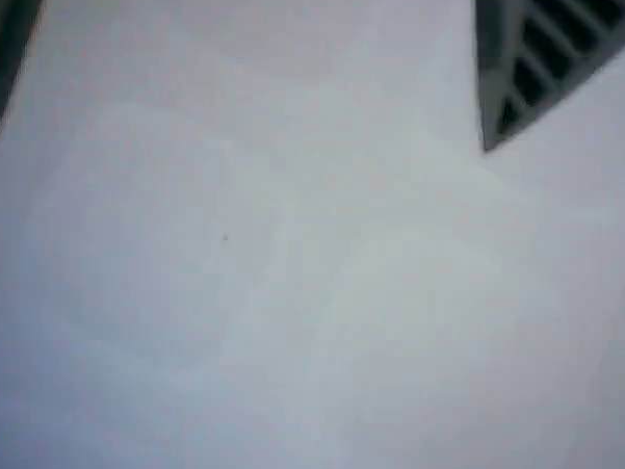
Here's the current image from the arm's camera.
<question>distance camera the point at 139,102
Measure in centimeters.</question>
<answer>23.6 cm</answer>
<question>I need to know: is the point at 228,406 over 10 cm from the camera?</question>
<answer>yes</answer>
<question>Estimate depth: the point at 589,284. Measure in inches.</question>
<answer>9.1 in</answer>
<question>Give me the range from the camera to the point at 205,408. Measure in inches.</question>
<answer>9.3 in</answer>
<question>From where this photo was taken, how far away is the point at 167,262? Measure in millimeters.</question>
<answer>238 mm</answer>
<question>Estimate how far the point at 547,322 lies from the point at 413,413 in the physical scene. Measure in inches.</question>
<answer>3.2 in</answer>
